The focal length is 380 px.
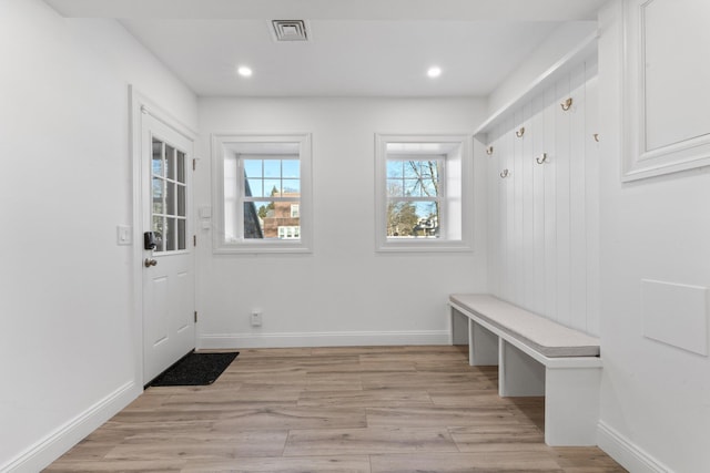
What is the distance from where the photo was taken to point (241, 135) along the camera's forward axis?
3666 mm

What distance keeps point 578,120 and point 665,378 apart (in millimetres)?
1462

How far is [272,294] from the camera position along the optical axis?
369cm

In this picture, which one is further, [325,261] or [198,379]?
[325,261]

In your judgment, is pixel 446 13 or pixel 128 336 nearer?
pixel 446 13

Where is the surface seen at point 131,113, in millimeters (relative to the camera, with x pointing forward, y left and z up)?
(2531, 1496, 824)

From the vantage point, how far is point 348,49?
9.07ft

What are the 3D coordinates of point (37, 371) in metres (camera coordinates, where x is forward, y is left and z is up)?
(1.76, 1.48, -0.63)

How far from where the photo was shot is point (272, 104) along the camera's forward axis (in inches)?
145

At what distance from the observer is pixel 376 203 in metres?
3.69

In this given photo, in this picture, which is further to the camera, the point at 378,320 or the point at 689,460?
the point at 378,320

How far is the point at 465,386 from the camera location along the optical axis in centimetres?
274

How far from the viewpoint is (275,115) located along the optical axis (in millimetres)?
3682

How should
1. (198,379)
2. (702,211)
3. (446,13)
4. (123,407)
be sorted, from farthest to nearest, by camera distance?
(198,379) → (123,407) → (446,13) → (702,211)

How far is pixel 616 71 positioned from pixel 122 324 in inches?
122

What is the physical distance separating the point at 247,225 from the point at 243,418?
2.08 m

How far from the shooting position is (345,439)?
6.64 ft

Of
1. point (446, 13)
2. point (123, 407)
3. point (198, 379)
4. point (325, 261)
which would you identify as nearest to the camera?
point (446, 13)

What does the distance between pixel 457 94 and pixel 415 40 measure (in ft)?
3.79

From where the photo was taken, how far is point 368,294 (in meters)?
3.72

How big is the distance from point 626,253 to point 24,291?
2750 millimetres

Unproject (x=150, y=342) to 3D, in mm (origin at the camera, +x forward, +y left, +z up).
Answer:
(2787, 1509, -785)

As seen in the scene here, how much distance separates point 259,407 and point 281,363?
81 cm
